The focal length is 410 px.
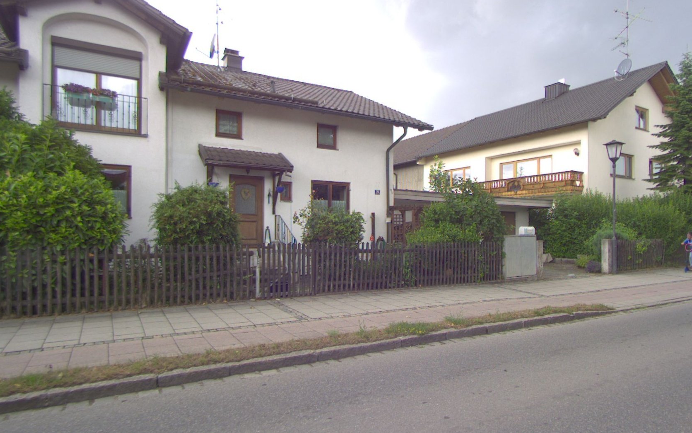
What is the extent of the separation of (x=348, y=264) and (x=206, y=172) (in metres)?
5.11

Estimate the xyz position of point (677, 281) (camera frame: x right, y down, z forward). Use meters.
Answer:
(9.40, 1.76, 11.72)

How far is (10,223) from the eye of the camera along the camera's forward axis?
5759 millimetres

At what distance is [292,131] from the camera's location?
12742mm

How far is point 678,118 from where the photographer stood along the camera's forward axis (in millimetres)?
20541

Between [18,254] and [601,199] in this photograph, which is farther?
[601,199]

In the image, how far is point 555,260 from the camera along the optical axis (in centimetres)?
1810

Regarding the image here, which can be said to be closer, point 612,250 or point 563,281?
point 563,281

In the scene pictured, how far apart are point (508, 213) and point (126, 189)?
54.7 feet

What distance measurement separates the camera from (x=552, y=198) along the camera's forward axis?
2263 cm

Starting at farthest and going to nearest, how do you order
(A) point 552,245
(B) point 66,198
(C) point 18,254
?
(A) point 552,245 → (B) point 66,198 → (C) point 18,254

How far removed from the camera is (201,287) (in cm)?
709

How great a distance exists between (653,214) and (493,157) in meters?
11.7

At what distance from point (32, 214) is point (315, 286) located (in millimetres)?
5133

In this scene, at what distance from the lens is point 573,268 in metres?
14.2

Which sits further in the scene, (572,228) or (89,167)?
(572,228)

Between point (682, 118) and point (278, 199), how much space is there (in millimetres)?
20608

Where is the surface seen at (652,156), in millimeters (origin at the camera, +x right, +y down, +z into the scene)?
(16267, -3076, 22076)

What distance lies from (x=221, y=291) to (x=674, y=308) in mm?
8515

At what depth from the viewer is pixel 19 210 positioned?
5843 mm

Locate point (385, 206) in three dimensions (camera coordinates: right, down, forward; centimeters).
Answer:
(137, -35, 1434)

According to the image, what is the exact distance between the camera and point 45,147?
7.20m

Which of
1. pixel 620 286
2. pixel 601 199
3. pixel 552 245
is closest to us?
pixel 620 286
